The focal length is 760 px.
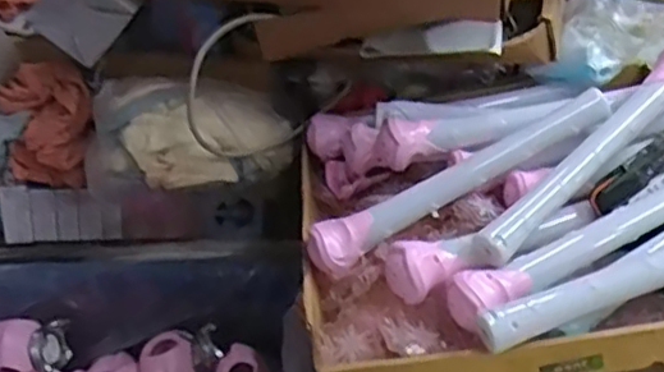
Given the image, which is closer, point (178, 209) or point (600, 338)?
point (600, 338)

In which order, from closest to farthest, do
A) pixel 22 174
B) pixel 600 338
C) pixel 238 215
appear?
pixel 600 338
pixel 22 174
pixel 238 215

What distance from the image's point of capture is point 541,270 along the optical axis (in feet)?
2.100

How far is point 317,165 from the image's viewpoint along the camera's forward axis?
0.837 meters

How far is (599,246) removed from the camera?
65.6 centimetres

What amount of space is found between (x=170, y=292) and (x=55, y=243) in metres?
0.159

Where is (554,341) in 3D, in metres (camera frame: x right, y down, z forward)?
(0.171, 0.120, 0.584)

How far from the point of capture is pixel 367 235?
27.42 inches

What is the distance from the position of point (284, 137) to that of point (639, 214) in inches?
15.38

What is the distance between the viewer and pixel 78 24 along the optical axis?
0.807 m

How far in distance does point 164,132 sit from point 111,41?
0.117m

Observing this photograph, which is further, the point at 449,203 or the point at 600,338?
the point at 449,203

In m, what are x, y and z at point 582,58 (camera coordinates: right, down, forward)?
(0.263, -0.134, 0.800)

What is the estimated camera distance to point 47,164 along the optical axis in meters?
0.886

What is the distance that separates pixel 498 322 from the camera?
1.876 feet

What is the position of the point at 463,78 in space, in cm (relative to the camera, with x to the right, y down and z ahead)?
(16.6, -13.5, 95.5)

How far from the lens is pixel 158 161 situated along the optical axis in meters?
0.836

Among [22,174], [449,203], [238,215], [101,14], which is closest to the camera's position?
[449,203]

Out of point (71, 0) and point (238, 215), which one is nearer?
point (71, 0)

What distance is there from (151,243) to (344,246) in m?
0.383

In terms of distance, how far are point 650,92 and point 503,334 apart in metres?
0.312

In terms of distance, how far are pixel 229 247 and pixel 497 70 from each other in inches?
16.33

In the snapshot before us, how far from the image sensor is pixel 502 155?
0.721m
